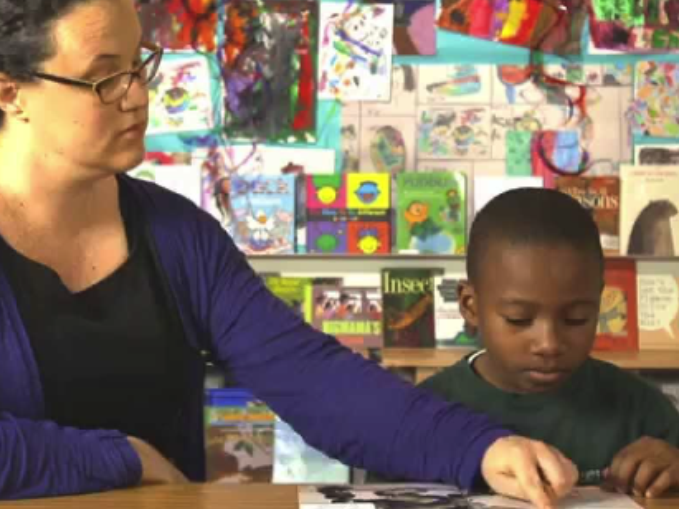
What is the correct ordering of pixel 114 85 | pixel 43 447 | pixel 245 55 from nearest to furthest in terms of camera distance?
pixel 43 447 < pixel 114 85 < pixel 245 55

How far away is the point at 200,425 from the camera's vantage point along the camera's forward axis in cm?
164

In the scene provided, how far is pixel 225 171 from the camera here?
3.35 meters

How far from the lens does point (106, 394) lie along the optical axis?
1502 millimetres

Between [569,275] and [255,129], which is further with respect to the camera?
[255,129]

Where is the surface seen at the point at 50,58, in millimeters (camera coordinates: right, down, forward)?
(-379, -257, 1511)

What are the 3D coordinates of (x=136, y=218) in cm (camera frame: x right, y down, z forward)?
(-29, -5, 162)

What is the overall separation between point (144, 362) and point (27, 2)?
1.63ft

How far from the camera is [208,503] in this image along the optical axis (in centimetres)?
117

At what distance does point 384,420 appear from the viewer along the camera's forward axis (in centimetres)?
137

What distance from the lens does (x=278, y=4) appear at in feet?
10.9

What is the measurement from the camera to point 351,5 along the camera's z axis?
10.9 feet

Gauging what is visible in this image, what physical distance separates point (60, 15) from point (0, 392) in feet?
1.62

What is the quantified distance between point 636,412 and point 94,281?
0.78m

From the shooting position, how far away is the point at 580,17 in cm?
333

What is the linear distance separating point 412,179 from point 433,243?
195 millimetres

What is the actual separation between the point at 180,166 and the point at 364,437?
2067 mm

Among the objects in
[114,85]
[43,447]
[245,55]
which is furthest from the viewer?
[245,55]

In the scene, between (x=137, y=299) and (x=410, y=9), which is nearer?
(x=137, y=299)

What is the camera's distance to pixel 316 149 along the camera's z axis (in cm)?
335

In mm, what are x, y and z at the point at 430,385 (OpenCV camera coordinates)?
(138, 199, 1769)

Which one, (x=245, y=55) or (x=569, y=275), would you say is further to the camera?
(x=245, y=55)

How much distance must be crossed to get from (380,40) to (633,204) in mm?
862
